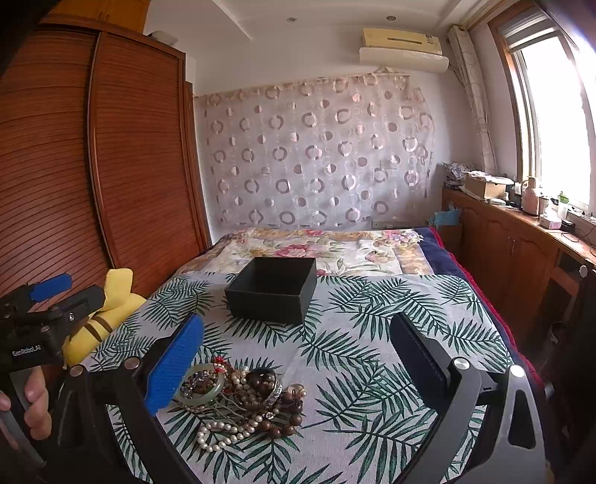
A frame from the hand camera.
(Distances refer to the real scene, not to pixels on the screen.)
Find the distance between the point at (311, 76) and the point at (330, 402). Roughly is fine.
Answer:
239 cm
What is the depth value of the point at (329, 286)? Roughly is fine.
Answer:
44 cm
For the log: distance between the point at (309, 63) and the point at (249, 267)? Roughly is fine.
Answer:
223 cm
Depth estimate for the point at (330, 402), please. Roughly is fine.
Answer:
21 cm
